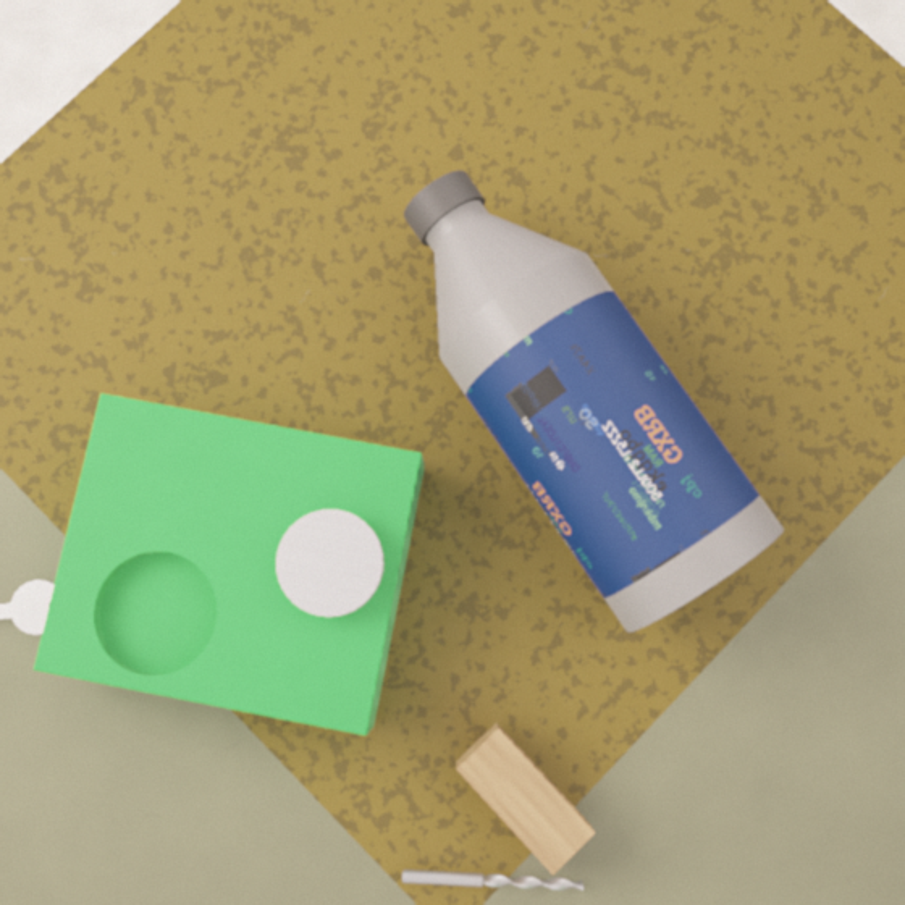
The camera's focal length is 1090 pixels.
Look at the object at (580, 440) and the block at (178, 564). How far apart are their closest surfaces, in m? 0.026 m
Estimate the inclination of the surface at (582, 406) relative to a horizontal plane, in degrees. 12 degrees
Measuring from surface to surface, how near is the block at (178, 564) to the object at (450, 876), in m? 0.055 m
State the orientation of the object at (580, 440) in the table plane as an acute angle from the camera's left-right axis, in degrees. 56 degrees
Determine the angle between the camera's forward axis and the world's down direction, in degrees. 9 degrees
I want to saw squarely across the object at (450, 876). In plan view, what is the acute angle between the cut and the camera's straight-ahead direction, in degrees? 3 degrees
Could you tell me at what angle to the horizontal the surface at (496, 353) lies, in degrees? 36 degrees
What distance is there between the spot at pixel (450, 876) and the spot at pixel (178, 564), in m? 0.158 m
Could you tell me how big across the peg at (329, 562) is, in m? 0.039 m
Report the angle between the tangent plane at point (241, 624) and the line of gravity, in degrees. 90 degrees
